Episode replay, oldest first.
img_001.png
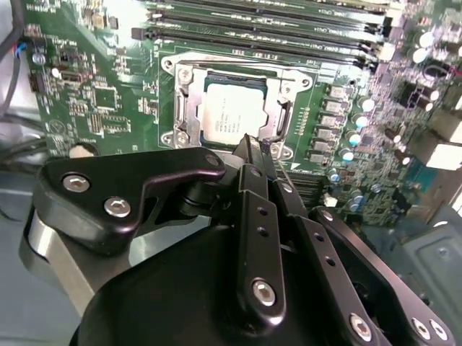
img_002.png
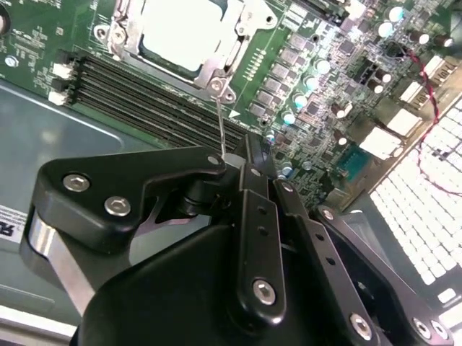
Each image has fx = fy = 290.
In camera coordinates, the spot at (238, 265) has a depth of 6.8 cm.
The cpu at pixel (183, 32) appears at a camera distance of 17.6 cm.
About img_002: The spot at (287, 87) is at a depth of 19.9 cm.
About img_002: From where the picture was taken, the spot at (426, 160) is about 17.0 cm away.
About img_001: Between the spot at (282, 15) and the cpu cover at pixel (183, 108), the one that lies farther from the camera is the cpu cover at pixel (183, 108).
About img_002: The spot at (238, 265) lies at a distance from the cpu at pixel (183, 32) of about 15.7 cm.
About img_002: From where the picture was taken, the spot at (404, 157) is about 18.7 cm away.
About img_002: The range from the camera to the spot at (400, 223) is 16.7 cm.
